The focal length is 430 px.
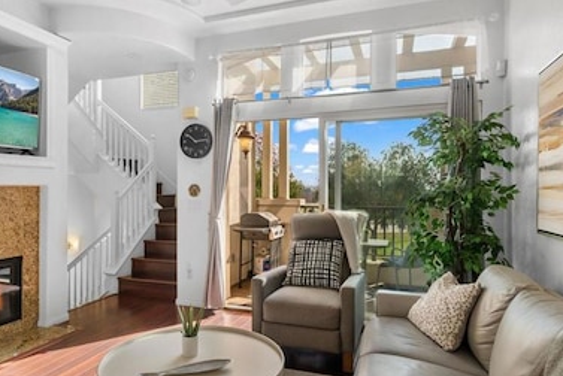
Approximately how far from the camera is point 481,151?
122 inches

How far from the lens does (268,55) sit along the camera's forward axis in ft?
14.6

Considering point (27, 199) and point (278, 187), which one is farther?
point (278, 187)

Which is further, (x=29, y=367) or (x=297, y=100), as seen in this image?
(x=297, y=100)

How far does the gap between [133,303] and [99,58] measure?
2.71 meters

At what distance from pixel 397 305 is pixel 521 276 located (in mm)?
792

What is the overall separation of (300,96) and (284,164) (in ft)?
4.03

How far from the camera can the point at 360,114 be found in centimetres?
413

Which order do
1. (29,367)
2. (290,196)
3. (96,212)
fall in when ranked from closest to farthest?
(29,367), (290,196), (96,212)

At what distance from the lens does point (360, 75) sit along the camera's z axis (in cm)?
411

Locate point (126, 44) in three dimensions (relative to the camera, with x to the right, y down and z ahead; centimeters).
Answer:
(-152, -140, 409)

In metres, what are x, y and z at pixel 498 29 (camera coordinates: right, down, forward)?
(1.78, -1.31, 3.71)

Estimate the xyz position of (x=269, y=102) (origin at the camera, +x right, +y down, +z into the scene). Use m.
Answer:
(-0.13, -0.87, 4.36)

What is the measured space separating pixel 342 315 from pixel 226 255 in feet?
6.43

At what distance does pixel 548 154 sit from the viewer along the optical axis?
247 centimetres

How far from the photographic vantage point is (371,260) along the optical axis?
165 inches

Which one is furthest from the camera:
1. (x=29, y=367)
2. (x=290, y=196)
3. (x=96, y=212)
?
(x=96, y=212)

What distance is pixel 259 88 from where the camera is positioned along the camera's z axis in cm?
445

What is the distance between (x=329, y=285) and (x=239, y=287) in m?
2.24

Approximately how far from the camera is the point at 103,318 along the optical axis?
13.3 ft

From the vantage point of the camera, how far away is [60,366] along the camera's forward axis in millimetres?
2929

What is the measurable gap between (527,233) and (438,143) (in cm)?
90

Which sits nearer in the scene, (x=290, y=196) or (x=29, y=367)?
(x=29, y=367)
